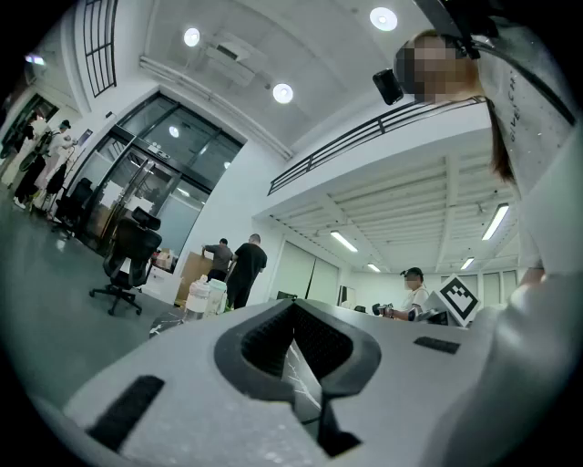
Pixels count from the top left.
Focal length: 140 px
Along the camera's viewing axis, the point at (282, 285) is 3.90 m out.
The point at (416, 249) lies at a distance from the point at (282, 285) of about 4.05 m.
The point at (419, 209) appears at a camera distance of 1.94 m.
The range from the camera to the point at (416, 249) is 3.11 m.
